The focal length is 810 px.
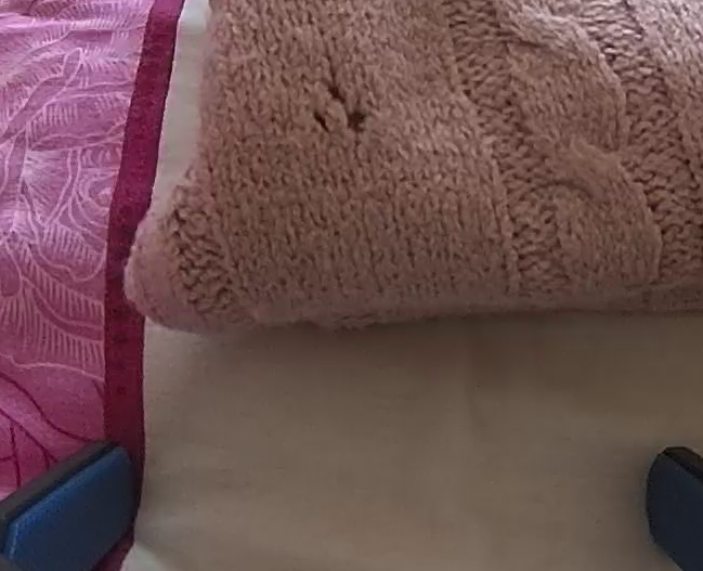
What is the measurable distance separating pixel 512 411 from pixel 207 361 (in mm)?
59

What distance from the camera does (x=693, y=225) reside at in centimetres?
12.0

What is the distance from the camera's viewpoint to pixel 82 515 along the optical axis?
12.2 cm

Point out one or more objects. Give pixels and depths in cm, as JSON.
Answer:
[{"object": "dusty-pink knitted sweater", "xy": [626, 43], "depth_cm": 12.2}]

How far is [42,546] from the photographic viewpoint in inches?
4.25

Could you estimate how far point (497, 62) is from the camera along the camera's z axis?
0.409ft

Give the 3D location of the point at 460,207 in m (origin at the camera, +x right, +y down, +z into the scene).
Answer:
(0.016, -0.012, 0.120)

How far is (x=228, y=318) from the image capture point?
5.07 inches

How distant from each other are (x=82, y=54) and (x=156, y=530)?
0.402 ft

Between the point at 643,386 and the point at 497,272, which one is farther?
the point at 643,386

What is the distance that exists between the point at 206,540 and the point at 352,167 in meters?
0.071

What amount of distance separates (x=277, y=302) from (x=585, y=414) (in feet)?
0.203

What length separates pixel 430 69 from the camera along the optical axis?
0.124m

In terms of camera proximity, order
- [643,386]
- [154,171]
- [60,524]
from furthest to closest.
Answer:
[154,171] → [643,386] → [60,524]

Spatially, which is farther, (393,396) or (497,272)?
(393,396)

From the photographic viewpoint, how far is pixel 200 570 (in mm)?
136

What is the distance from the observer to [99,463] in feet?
0.430

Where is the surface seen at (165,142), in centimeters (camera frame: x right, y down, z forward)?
(-4.2, -3.2, 17.6)
